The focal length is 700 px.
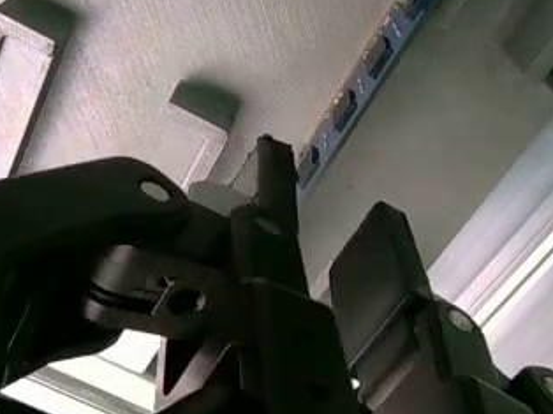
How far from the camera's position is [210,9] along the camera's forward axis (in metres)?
0.18

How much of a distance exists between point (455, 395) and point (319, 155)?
0.292 ft

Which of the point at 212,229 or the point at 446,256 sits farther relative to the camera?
the point at 446,256

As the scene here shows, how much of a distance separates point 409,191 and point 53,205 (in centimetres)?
12.2

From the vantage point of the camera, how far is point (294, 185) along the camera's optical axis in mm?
141

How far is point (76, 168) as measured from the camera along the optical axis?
110 millimetres

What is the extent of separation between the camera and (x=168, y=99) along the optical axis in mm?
189

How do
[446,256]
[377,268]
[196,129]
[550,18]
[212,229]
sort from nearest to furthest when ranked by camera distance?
[212,229], [377,268], [550,18], [196,129], [446,256]

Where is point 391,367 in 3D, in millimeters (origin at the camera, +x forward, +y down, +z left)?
(122, 28, -20)

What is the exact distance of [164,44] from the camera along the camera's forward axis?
7.15 inches

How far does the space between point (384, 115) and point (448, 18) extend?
0.04 metres

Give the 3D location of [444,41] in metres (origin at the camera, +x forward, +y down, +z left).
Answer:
(0.179, -0.041, -0.042)

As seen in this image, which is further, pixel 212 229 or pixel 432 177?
pixel 432 177

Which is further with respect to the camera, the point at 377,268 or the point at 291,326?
the point at 377,268

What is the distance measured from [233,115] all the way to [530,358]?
130 mm

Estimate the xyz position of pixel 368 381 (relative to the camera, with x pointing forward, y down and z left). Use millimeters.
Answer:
(126, 32, -17)

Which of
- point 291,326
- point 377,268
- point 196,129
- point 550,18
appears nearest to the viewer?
point 291,326

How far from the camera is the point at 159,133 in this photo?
184 mm

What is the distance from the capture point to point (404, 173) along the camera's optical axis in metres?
0.20

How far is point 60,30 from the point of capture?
0.18 metres

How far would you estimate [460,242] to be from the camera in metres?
0.21

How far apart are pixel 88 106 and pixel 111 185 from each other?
0.09 metres

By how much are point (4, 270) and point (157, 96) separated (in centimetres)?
11.1
